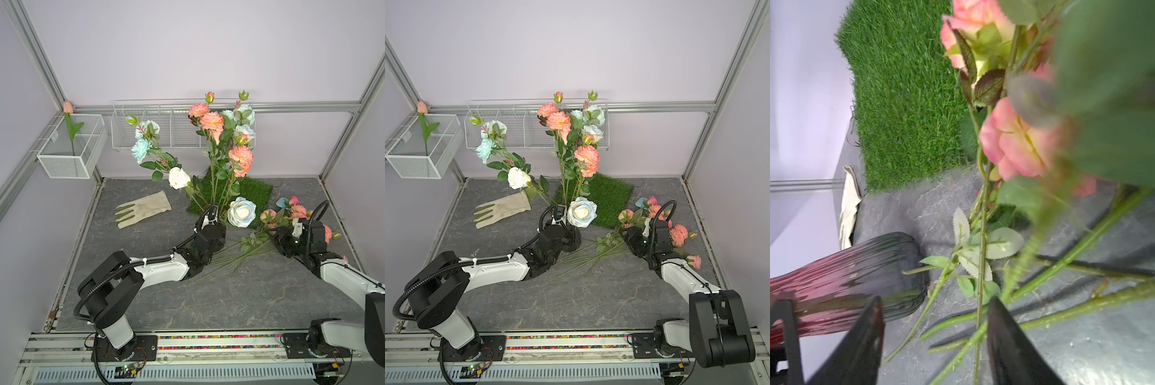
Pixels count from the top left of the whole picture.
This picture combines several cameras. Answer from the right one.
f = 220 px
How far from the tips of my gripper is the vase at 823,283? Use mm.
Approximately 199 mm
